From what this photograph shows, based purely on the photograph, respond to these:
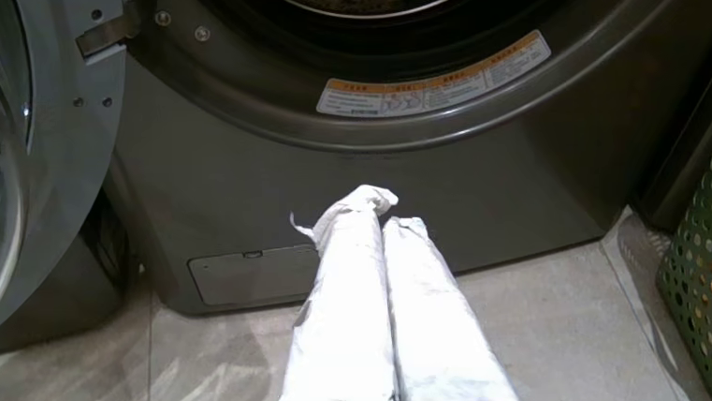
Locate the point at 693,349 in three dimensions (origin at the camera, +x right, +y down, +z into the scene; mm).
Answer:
(419, 187, 763)

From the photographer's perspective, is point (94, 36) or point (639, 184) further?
point (639, 184)

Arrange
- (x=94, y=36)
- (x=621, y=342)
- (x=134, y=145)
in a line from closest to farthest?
1. (x=94, y=36)
2. (x=134, y=145)
3. (x=621, y=342)

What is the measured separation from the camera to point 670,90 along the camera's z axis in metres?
0.69

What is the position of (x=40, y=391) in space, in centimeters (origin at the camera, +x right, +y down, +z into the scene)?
(-41.6, 24.9, 75.6)

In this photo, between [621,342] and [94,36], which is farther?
[621,342]

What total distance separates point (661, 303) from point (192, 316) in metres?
0.64

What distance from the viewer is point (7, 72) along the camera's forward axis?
377 millimetres

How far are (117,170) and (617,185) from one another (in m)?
0.61

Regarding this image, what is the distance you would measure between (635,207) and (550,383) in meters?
0.32

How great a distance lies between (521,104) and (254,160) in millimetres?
280

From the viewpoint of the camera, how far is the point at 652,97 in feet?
2.28

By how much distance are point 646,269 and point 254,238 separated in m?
0.56

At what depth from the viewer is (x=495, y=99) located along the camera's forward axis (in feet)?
2.13

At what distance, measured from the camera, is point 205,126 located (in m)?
0.57

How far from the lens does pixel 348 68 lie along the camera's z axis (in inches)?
23.96

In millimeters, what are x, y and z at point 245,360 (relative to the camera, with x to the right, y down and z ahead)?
(-149, 211, 786)

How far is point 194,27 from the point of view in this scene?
0.53 m

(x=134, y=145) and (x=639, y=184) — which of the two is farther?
(x=639, y=184)

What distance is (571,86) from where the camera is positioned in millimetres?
648

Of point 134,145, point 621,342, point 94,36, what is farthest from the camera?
point 621,342

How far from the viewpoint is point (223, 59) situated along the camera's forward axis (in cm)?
55.5

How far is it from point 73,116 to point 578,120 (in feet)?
1.68
